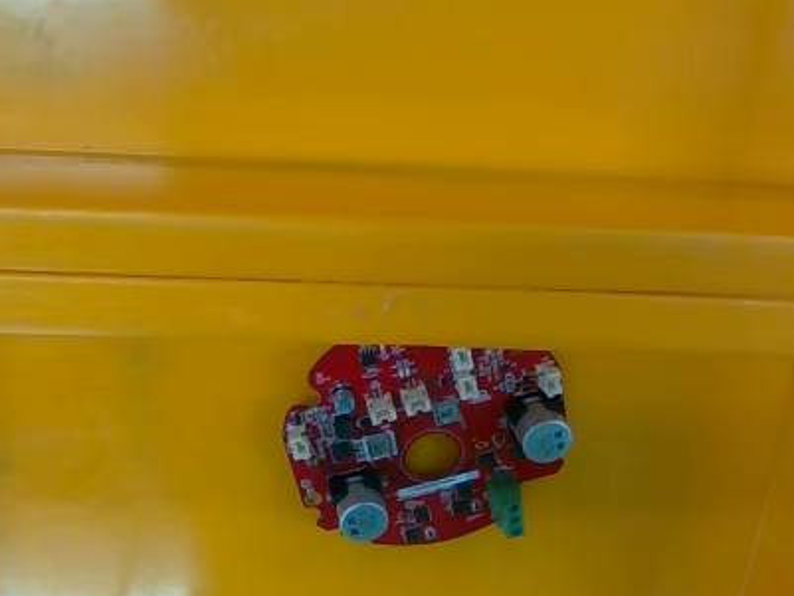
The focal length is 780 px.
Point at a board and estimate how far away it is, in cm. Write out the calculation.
Location: (430, 444)
Edges: (286, 444), (571, 444)
Size in the image = 571 - 286 = 285 px
True size ≈ 8.9 cm
Depth = focal length · true size / size in the image = 780 · 8.9 / 285 = 24.4 cm
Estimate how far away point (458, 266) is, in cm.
18.2
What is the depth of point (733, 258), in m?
0.184
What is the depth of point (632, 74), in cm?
23.2
